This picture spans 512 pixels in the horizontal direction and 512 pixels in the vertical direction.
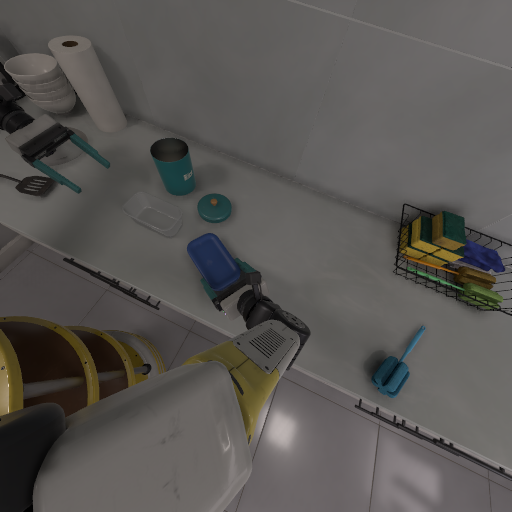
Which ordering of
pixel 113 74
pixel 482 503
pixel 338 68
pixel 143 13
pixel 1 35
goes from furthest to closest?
pixel 482 503 → pixel 1 35 → pixel 113 74 → pixel 143 13 → pixel 338 68

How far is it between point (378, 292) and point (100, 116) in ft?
3.651

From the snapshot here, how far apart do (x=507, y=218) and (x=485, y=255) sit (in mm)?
114

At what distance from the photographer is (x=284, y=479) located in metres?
0.991

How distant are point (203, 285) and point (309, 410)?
108.2 centimetres

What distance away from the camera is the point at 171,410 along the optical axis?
0.103m

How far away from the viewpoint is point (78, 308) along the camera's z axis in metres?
1.227

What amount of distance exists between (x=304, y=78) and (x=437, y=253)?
0.619 meters

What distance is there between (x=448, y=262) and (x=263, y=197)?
24.37 inches

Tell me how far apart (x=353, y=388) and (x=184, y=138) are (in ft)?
3.270

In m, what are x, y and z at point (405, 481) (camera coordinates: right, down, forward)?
(0.768, 1.159, 1.034)

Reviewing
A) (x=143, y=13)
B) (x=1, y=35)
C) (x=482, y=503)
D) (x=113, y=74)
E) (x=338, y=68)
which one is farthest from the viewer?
(x=482, y=503)

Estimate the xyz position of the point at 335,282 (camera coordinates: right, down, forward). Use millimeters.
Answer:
(237, 79, 600)

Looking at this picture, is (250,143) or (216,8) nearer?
(216,8)

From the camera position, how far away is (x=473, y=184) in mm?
534

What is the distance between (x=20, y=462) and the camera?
0.068 m

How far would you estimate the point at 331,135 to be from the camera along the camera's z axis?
22.74 inches

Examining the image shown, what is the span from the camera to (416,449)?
109.6cm

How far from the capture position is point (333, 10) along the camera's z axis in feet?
1.285

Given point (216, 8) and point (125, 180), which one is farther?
point (125, 180)

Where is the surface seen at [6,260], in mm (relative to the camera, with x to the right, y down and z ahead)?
(-1577, 28, 1272)

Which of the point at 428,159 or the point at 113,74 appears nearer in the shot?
the point at 428,159

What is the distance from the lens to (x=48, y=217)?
596 mm
